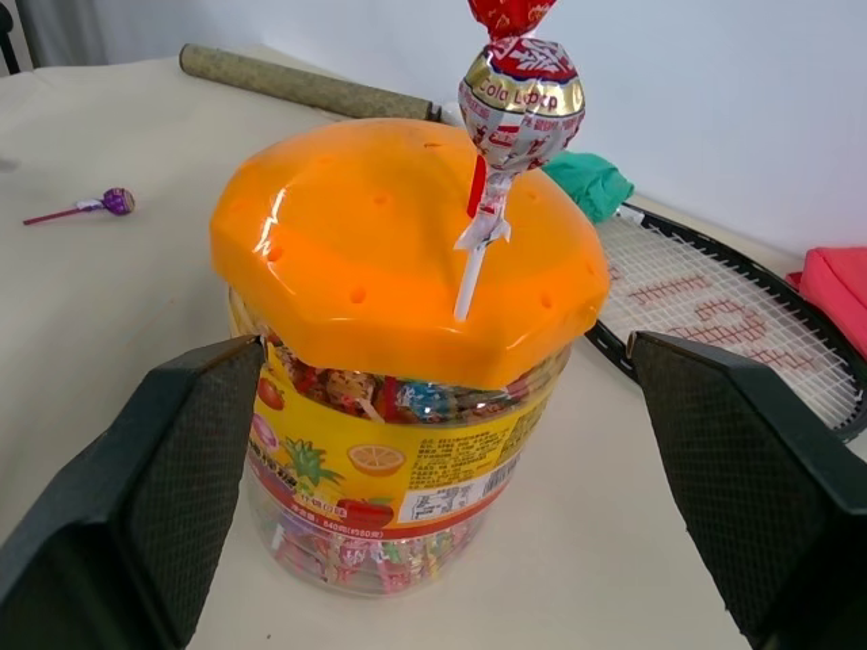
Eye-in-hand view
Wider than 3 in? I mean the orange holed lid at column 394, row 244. Yes.
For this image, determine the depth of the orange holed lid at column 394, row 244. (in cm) 16.3 cm.
